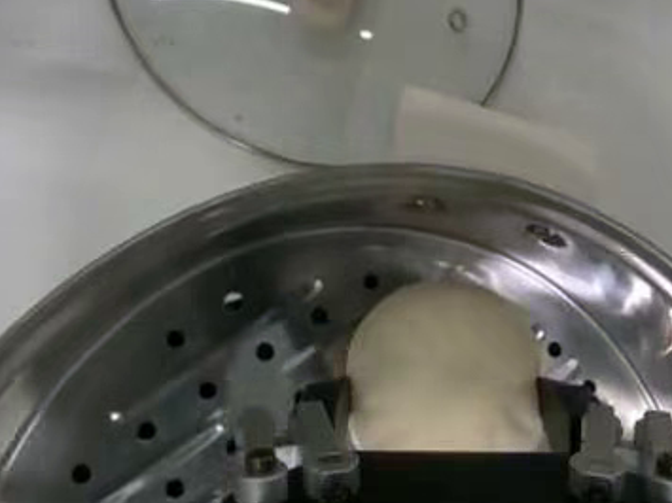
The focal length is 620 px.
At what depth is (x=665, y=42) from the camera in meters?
0.454

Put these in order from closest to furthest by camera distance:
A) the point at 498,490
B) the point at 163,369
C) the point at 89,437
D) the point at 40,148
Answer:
1. the point at 498,490
2. the point at 89,437
3. the point at 163,369
4. the point at 40,148

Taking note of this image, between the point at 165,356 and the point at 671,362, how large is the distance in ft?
0.632

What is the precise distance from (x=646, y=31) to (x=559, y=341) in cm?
32.3

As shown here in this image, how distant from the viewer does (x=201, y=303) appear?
0.840 feet

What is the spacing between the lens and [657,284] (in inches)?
7.86

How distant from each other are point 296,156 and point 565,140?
193 millimetres

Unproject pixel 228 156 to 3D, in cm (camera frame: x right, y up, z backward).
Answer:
(-6.5, 5.9, -39.7)

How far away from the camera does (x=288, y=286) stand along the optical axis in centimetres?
26.0

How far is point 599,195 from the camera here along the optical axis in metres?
0.428

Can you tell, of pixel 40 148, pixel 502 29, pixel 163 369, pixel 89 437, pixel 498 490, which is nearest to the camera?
pixel 498 490

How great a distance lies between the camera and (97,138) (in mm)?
388

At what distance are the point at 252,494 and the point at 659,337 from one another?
151 mm

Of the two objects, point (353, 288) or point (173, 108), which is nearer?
point (353, 288)

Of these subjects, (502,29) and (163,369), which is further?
(502,29)

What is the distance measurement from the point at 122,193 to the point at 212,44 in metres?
0.110

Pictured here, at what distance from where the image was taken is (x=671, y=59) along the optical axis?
453 millimetres

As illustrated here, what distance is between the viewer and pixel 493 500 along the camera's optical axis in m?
0.146

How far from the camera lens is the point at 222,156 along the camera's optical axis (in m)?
0.396

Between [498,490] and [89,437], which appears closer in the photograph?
[498,490]

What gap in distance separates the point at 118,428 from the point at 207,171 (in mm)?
200

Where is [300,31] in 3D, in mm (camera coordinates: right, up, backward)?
(-22, 144, -411)

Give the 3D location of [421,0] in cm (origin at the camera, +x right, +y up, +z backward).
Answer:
(6.0, 17.5, -42.6)
